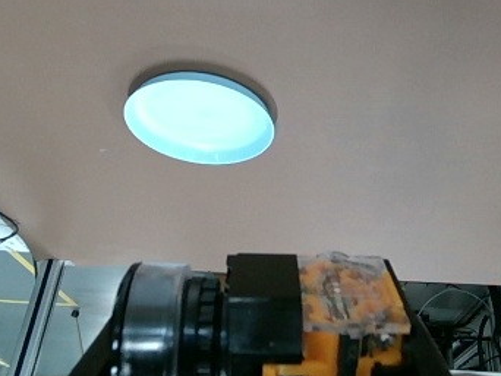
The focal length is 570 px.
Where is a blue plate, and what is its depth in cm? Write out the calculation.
Position in the image: (201, 116)
Opposite edges: (123, 108), (275, 127)
Span in pixels = sqrt((275 - 123)^2 + (127 - 108)^2) = 153 px
Real span: about 18.3 cm
Distance from the camera = focal length * real span / span in pixels = 570 * 18.3 / 153 = 68.2 cm
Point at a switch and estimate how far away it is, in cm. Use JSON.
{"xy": [284, 350], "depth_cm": 12.1}
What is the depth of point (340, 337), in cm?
12.2
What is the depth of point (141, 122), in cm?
70.9
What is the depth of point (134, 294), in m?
0.128
